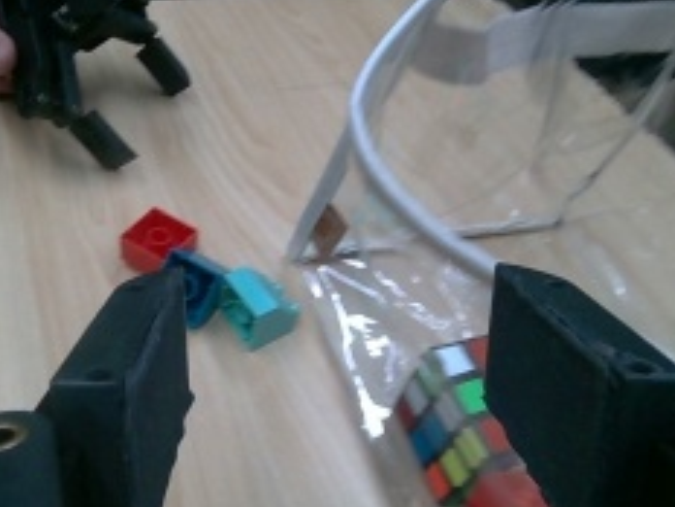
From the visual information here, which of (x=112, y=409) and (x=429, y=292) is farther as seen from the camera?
(x=429, y=292)

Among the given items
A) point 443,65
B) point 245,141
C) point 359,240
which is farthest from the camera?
point 245,141

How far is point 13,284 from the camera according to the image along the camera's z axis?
0.33 metres

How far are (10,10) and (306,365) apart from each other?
26.8 centimetres

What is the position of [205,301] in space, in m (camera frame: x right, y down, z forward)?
(-0.070, 0.025, 0.328)

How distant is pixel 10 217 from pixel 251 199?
0.484 ft

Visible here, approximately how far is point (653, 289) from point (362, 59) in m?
0.30

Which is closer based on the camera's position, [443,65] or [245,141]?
[443,65]

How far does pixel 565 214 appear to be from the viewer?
47.1cm

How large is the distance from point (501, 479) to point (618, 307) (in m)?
0.20

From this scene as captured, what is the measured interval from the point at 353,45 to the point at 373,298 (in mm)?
293

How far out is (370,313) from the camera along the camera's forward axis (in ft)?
1.21

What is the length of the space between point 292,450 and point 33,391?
12.8 centimetres

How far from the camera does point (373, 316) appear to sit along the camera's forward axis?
369 mm

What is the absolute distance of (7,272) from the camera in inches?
13.10

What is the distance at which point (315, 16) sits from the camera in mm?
600

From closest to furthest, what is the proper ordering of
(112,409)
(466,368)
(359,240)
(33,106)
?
1. (112,409)
2. (466,368)
3. (33,106)
4. (359,240)

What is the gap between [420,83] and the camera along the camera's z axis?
265 millimetres

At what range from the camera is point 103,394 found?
0.208ft

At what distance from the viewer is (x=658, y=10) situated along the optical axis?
32.4 cm

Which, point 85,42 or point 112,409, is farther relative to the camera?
point 85,42

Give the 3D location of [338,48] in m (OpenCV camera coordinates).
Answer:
(0.000, -0.183, 0.570)

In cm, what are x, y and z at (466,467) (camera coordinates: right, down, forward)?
(5.5, 9.2, 27.4)
